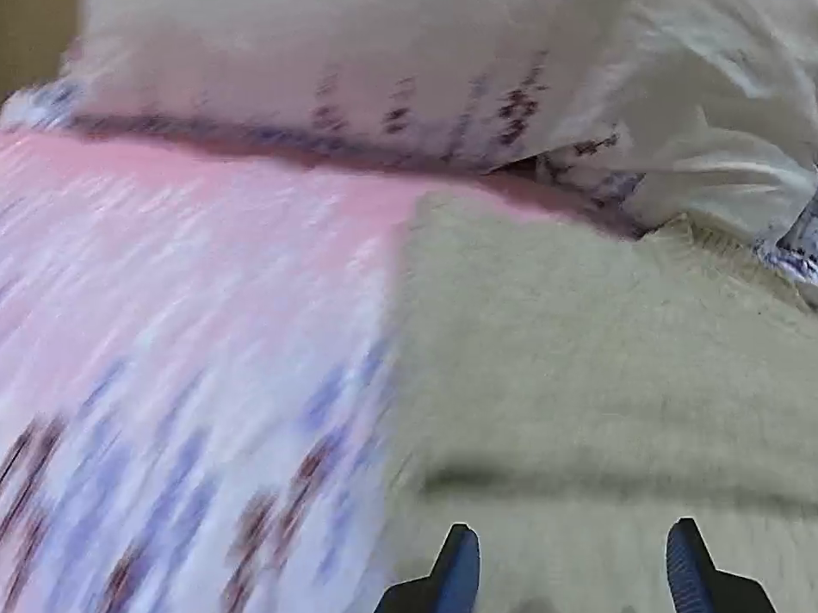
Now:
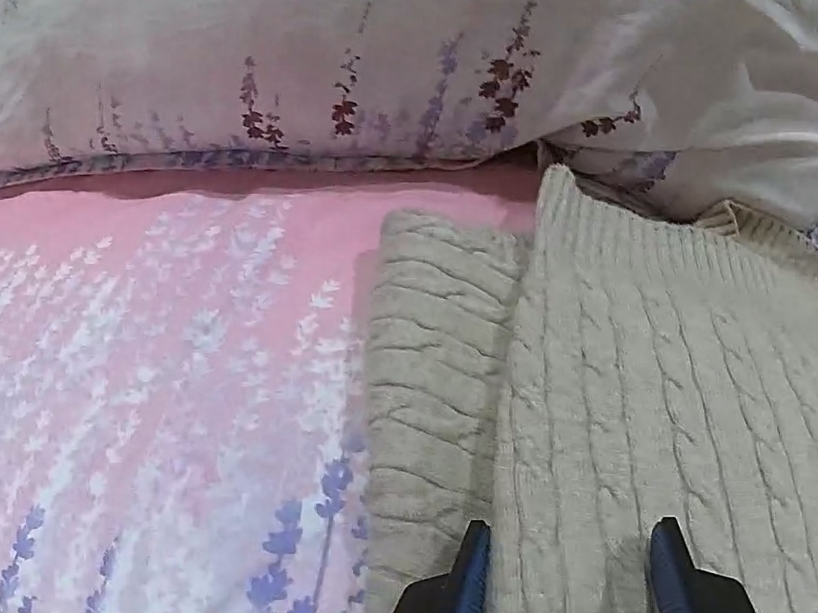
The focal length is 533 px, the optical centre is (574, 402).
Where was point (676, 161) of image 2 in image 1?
[644, 180]
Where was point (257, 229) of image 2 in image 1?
[317, 195]
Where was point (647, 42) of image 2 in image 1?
[626, 86]
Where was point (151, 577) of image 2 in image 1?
[223, 405]
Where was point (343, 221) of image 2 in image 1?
[385, 199]
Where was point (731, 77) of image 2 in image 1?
[690, 116]
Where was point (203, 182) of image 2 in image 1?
[275, 153]
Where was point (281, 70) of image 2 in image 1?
[354, 78]
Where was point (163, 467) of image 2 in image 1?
[241, 337]
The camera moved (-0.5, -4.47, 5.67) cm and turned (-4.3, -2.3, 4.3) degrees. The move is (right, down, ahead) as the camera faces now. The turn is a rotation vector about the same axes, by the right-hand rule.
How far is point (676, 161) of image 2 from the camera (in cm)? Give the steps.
Same point in image 1: (644, 180)
Lens distortion: too large to triangulate
Estimated depth ≈ 22.5 cm
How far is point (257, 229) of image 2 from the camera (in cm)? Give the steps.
Same point in image 1: (317, 195)
Lens distortion: too large to triangulate
Estimated depth ≈ 17.2 cm
